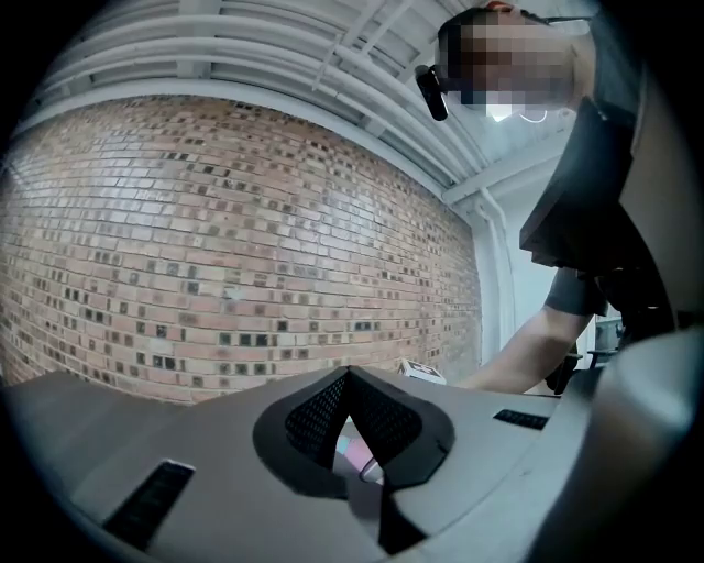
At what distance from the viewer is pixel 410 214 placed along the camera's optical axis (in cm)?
135.5

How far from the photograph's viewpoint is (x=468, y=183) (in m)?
1.598

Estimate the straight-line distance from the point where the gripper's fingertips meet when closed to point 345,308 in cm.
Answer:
70.9

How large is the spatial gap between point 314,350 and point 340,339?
0.448 feet

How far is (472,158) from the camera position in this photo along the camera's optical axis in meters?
1.356

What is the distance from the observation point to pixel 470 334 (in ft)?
5.058

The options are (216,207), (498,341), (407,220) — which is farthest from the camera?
(498,341)

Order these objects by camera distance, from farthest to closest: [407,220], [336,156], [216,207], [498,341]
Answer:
[498,341]
[407,220]
[336,156]
[216,207]

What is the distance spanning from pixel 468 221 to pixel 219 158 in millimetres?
2876

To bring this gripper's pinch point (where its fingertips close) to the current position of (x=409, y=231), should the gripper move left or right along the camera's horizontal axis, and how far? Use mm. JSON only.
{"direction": "right", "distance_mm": 451}

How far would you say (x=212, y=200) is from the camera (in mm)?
573

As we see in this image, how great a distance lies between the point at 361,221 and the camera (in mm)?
1006

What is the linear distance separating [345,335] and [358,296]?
21.3 centimetres

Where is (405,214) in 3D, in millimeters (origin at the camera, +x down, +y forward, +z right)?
(-520, 1302, 436)

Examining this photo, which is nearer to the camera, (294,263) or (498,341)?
(294,263)

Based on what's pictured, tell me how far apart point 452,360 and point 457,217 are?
1.898m

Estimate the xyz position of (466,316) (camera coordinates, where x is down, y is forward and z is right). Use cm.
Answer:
(42.1, 156.6, 123.1)

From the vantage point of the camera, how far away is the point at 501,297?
5.431ft

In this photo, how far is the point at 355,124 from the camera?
119.9 cm

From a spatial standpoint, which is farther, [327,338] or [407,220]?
[407,220]

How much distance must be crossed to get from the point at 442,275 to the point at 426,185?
41.40 inches

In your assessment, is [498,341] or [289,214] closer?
[289,214]

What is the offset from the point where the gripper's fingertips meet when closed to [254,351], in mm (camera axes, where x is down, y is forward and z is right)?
(233, 444, -386)

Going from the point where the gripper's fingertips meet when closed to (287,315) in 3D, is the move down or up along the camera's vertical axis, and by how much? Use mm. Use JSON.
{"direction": "down", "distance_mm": 104}

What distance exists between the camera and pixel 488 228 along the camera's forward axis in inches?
72.63

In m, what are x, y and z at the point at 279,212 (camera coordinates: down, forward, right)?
(-0.313, 0.737, -0.353)

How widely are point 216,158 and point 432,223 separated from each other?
1797mm
